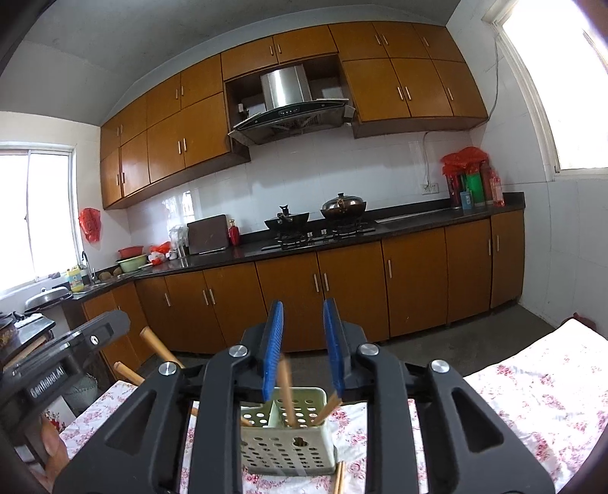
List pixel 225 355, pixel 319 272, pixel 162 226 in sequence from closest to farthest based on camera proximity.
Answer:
pixel 225 355 < pixel 319 272 < pixel 162 226

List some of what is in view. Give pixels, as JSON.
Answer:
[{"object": "chopstick", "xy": [286, 391]}]

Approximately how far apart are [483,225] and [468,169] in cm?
51.7

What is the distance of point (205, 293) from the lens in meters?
1.41

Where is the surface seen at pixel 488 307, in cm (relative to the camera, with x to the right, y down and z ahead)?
(126.9, 42.1, 120.2)

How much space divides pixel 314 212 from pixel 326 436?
5.498 feet

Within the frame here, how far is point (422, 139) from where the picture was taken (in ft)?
5.21

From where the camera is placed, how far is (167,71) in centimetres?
142.3

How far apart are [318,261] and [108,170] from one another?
2147 mm

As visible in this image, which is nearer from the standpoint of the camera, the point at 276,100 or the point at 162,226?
the point at 276,100

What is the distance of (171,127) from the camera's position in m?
1.46

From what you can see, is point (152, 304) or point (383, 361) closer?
point (383, 361)

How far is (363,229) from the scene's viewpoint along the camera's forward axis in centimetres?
139.5

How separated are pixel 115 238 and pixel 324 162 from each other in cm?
216.7

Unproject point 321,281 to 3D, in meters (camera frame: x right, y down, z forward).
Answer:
(0.100, 0.196, 1.308)

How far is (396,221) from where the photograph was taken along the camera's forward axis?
1.47 meters

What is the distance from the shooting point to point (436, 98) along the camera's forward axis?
47.32 inches

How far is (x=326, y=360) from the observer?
4.381 ft
